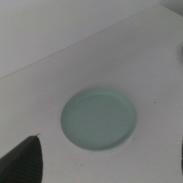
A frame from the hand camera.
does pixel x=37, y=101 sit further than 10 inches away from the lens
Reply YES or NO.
YES.
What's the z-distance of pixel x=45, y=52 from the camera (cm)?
About 72.4 centimeters.
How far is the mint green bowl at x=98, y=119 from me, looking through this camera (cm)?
About 56.6 centimeters.
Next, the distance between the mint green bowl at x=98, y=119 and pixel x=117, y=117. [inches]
About 1.9 inches.
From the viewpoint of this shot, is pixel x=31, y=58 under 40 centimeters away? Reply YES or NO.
NO.
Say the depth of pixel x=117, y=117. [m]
About 0.566 meters.
